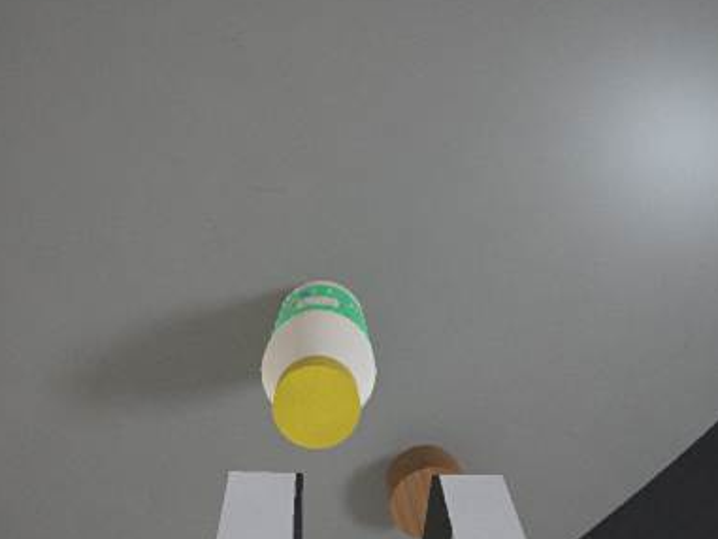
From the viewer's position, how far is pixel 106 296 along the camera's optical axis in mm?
345

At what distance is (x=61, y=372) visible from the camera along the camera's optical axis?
1.145 ft

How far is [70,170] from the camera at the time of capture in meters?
0.335

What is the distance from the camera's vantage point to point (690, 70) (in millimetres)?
342

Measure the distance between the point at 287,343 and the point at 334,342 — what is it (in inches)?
0.71

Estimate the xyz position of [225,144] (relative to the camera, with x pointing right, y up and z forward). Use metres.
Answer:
(-0.069, 0.067, 0.337)

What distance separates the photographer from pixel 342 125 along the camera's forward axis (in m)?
0.339

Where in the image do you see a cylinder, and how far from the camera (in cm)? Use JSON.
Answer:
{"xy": [413, 485], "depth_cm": 33.4}

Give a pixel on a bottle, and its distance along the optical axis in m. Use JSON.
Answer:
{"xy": [317, 379], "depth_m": 0.215}

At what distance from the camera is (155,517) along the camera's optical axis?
36.3cm

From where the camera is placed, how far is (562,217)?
350 mm

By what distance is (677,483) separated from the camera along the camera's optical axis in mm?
745

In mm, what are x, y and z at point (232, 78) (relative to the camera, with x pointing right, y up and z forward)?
(-65, 102, 333)
